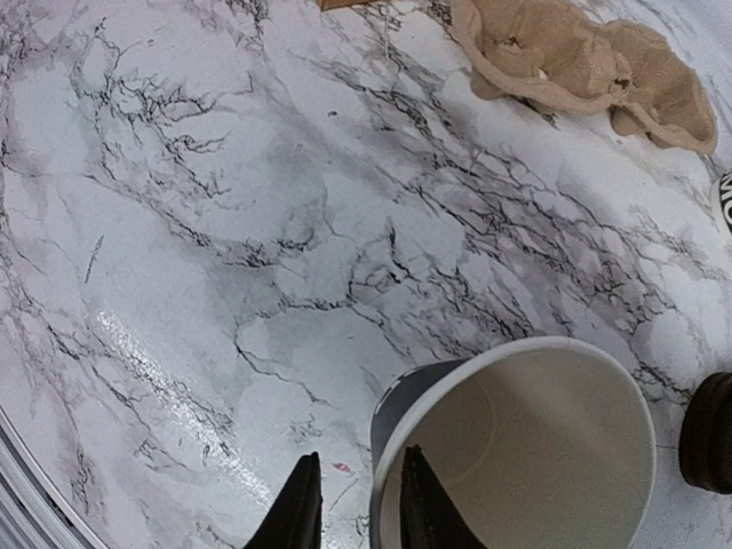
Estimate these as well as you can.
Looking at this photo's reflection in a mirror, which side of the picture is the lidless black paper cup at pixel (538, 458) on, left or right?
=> left
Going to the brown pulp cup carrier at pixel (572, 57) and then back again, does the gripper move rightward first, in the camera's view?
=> yes
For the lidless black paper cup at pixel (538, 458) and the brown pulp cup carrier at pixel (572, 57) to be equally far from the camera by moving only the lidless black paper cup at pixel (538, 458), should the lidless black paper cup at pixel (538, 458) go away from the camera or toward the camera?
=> away from the camera
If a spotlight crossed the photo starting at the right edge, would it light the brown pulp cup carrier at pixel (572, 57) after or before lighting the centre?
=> before
